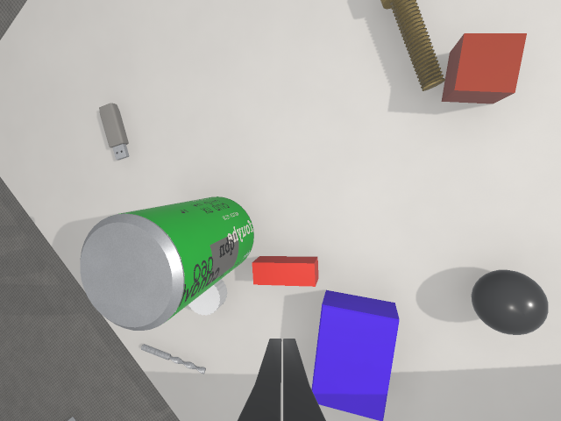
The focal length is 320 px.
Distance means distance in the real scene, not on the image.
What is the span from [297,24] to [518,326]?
263 mm

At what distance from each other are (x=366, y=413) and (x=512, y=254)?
0.526ft

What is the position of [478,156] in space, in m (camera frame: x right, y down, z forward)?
(0.143, -0.039, 0.230)

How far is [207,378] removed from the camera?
31.0 cm

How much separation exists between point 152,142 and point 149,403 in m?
1.52

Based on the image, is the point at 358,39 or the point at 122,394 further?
the point at 122,394

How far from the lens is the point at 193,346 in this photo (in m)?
0.31

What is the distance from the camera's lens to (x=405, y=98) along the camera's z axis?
23.7cm

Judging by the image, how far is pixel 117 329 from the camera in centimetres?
33.0

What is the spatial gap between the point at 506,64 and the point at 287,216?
178mm

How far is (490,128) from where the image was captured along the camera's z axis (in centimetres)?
22.6

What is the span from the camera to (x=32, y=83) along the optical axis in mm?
318

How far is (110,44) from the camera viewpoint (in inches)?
11.47

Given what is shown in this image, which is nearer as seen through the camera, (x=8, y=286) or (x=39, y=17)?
(x=39, y=17)

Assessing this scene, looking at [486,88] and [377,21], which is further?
[377,21]

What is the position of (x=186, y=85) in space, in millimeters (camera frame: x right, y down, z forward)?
(-83, -109, 278)

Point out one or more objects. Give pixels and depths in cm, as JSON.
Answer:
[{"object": "cap", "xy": [210, 299], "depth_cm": 28.0}, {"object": "can", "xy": [162, 259], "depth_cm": 16.3}, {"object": "block", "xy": [286, 270], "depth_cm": 25.5}, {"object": "ball", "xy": [509, 302], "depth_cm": 20.0}, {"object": "bolt", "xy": [416, 41], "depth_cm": 21.4}]

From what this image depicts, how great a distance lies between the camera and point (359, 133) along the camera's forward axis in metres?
0.25
